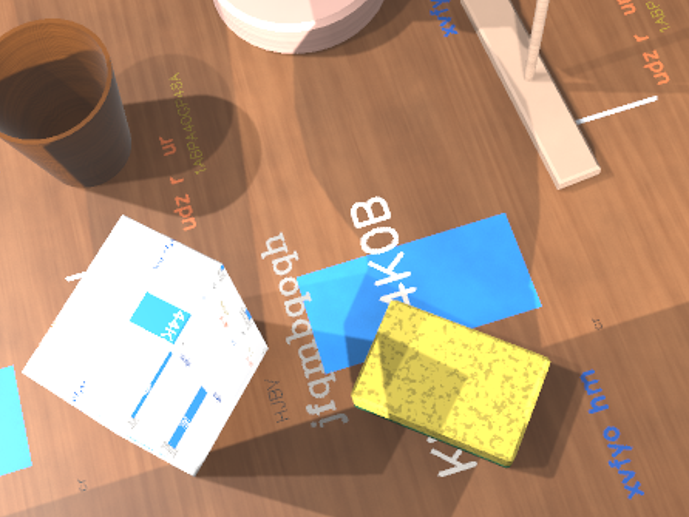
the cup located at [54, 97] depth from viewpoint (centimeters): 69
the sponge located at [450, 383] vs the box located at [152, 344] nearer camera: box
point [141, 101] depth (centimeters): 71
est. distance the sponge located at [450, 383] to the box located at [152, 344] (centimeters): 20
